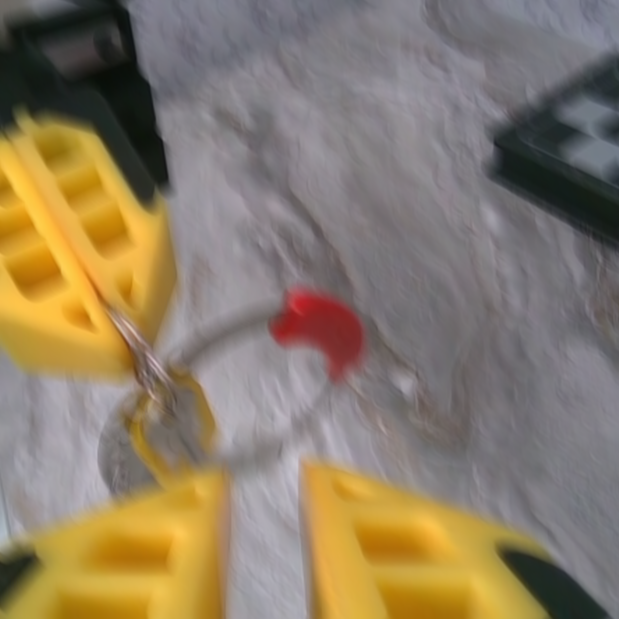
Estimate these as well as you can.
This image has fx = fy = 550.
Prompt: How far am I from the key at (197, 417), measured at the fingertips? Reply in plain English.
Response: My estimate: 49 mm.

